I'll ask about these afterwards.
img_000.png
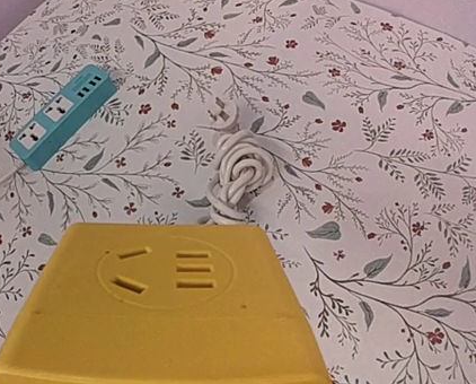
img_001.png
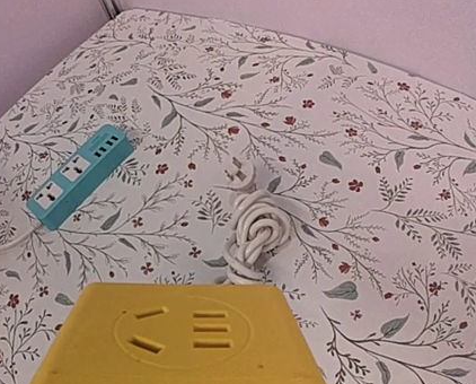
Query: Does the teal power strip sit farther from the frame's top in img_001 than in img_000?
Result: yes
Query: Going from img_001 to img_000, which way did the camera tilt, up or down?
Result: down
